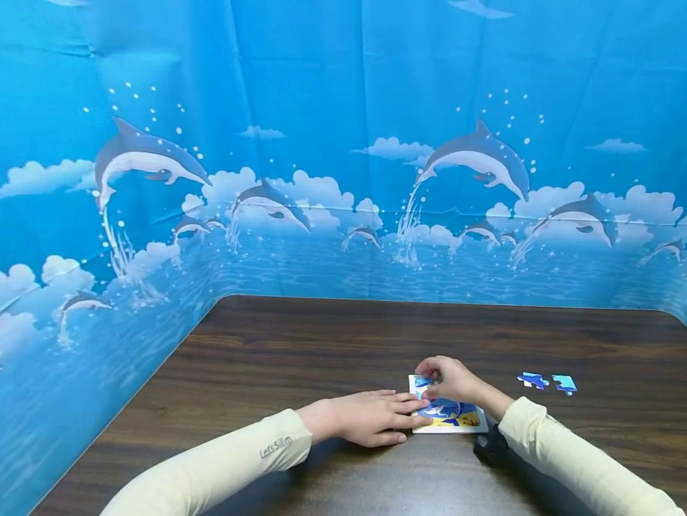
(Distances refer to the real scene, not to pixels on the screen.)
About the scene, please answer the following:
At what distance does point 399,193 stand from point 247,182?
28.6cm

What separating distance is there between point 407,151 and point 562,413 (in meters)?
0.517

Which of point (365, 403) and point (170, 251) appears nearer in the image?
point (365, 403)

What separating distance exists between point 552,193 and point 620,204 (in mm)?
122

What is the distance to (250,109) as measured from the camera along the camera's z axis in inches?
23.42

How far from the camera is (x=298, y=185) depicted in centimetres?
64.5

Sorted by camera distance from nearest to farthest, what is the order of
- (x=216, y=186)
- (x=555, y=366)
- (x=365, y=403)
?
1. (x=365, y=403)
2. (x=555, y=366)
3. (x=216, y=186)

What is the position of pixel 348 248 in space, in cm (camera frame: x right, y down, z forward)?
(1.0, -2.2, 70.3)

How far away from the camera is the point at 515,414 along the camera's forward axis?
377 mm

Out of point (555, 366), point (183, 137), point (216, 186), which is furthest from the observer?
point (216, 186)

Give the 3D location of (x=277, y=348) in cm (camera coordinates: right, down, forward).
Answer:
(-12.3, 19.0, 66.3)

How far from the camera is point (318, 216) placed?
2.211 ft

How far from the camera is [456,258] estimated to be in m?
0.665

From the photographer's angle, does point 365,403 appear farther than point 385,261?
No

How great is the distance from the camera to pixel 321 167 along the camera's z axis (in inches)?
24.17

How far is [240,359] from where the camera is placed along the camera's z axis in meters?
0.643

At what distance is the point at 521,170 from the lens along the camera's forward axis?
0.534 metres

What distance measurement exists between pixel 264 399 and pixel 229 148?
0.482 metres

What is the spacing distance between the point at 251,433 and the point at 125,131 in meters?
0.518

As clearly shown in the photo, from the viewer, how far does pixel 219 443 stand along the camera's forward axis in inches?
14.55

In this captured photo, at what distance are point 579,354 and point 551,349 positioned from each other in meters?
0.049

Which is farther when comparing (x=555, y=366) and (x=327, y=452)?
(x=555, y=366)

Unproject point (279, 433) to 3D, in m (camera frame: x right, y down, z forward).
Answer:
(-0.069, 0.213, 0.384)
